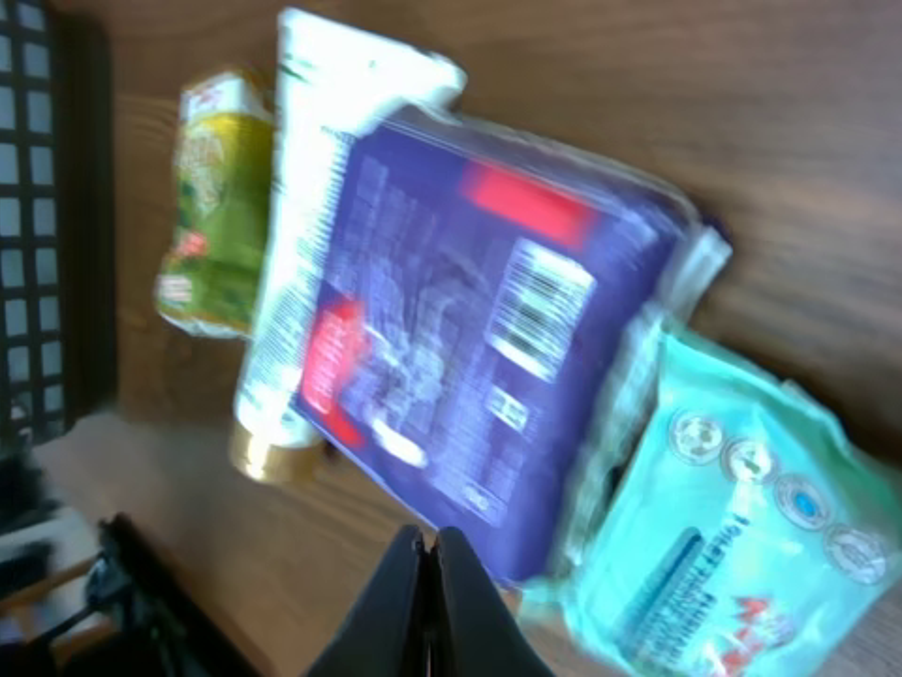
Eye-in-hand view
toward the barcode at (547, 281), the camera-relative depth direction for the green packet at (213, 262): closer
Pushing the purple pack to the green packet moves it, in depth from the camera, farther
To reach the green packet, the barcode would have to move horizontally in the image, toward the left.
The green packet, compared to the purple pack, appears on the left side in the image.
